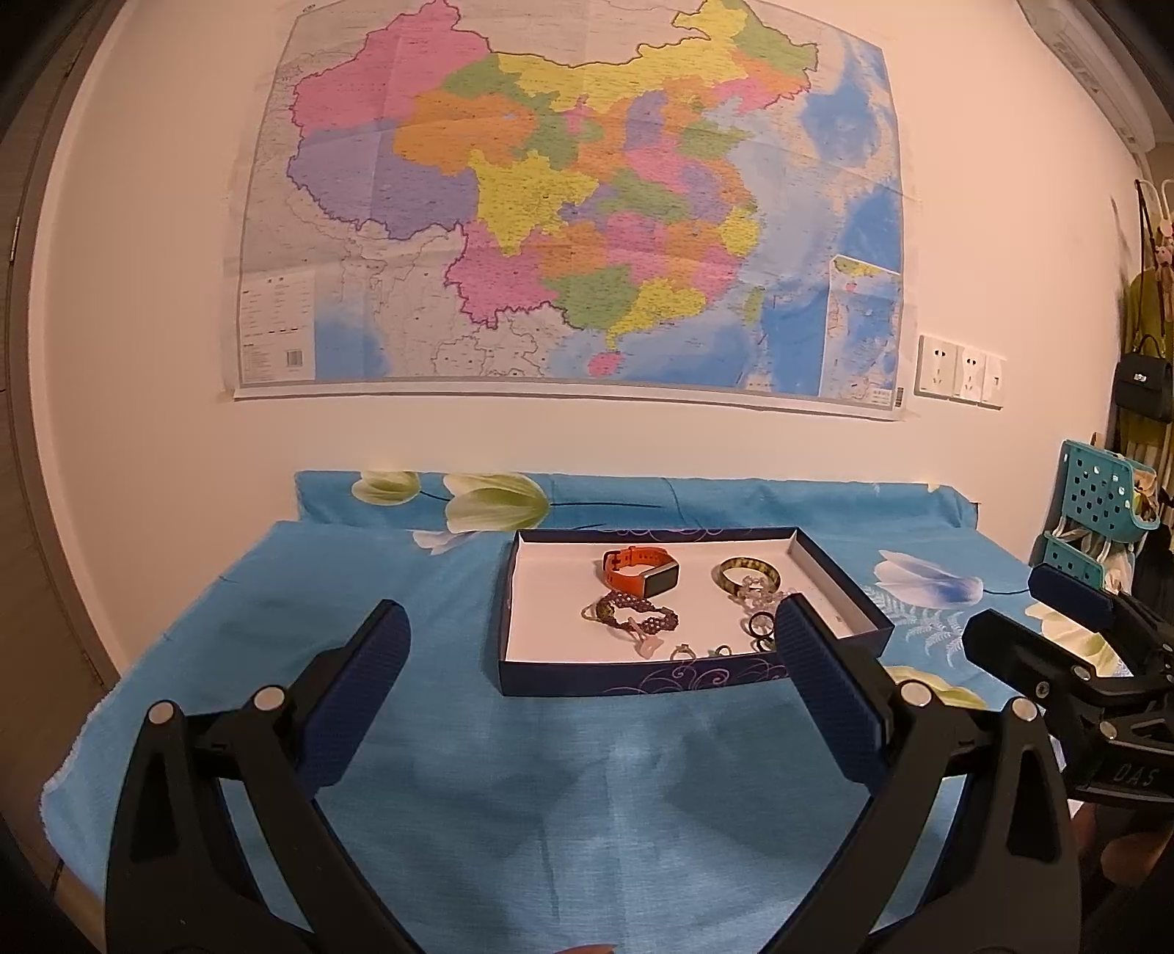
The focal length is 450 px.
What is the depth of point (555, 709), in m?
0.256
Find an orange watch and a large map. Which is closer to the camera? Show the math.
Orange watch: pixel (662, 571), depth ≈ 37.6 cm
Large map: pixel (596, 197), depth ≈ 43.1 cm
Depths: 37.6 < 43.1
Closer: orange watch
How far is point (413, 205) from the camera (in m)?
0.421
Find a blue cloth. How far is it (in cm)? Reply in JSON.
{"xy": [674, 823], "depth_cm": 17.9}
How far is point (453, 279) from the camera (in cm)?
45.5
